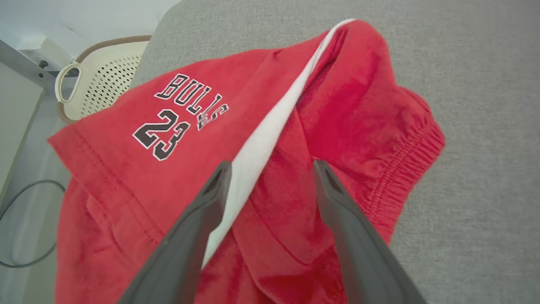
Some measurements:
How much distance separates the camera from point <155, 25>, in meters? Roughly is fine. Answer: ~0.44 m
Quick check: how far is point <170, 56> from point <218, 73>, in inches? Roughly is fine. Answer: ~3 in
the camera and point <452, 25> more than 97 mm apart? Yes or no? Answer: Yes
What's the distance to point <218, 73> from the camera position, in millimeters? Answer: ~151 mm
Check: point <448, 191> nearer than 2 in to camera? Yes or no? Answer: No
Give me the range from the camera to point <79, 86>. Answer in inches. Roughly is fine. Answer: ~19 in
